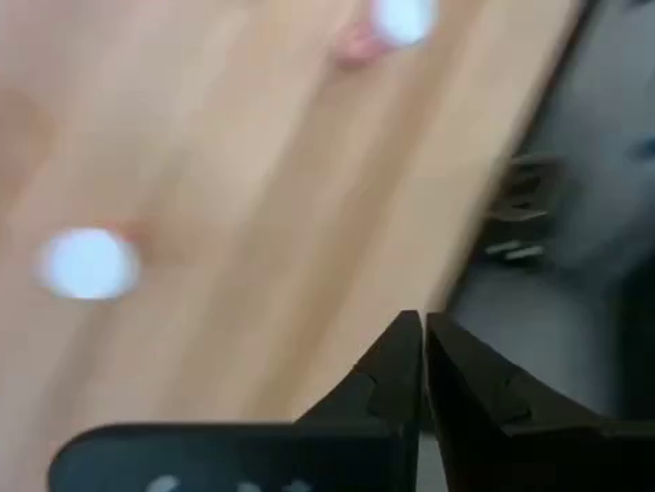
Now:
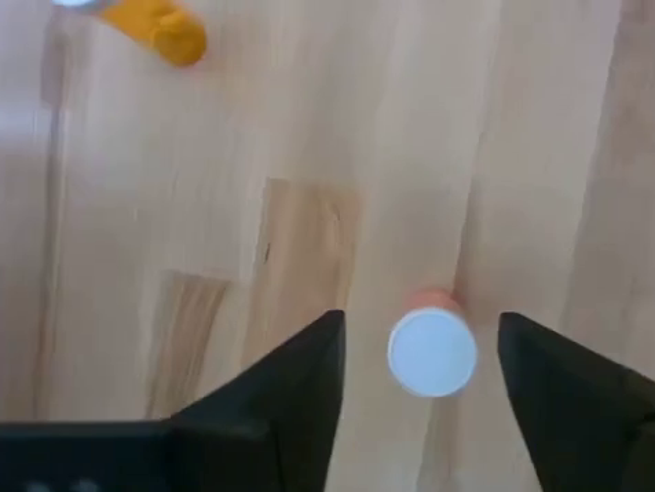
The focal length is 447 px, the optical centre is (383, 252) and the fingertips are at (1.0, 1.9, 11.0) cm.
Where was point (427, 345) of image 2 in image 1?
[93, 259]
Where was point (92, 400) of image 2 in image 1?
out of view
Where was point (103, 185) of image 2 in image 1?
out of view
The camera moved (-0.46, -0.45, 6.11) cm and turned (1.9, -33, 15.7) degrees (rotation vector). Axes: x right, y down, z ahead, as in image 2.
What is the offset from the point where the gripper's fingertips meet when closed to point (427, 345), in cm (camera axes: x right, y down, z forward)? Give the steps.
In image 1: (93, 259)
Lens distortion: small
Corrected for the turn = (93, 259) rotated by (-1.9, 33, -15.7) degrees = (392, 306)
Disparity in y = 306 - 345 = -39 px
Pixels from centre = 306 - 252 = 54 px
Depth = (focal length × move down - pixels from centre × move ahead) / disparity = (447 × (-0.45) - 54 × 6.11) / (-39) = (-201.15 - 329.94) / (-39) = -531.09 / (-39) = 13.6 cm
Right of the camera = (x - centre x) × depth / focal length = (427 - 383) × 13.6 / 447 = 1.3 cm
Down from the camera = (y - centre y) × depth / focal length = (345 - 252) × 13.6 / 447 = 2.8 cm
From the fingertips = (right, down, depth) - fingertips = (1.3, 2.8, 13.6) - (1.0, 1.9, 11.0) = (0.3, 0.9, 2.6) cm
Between the fingers? no
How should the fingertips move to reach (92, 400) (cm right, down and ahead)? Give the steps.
In image 1: out of view, so can't triangulate
Depth by eye ≈ 21.4 cm
Right of the camera ≈ -14.1 cm
Down from the camera ≈ 7.2 cm
From the fingertips = (right, down, depth) - fingertips = (-14.1, 7.2, 21.4) - (1.0, 1.9, 11.0) = (-15.1, 5.3, 10.4) cm
Between the fingers? no
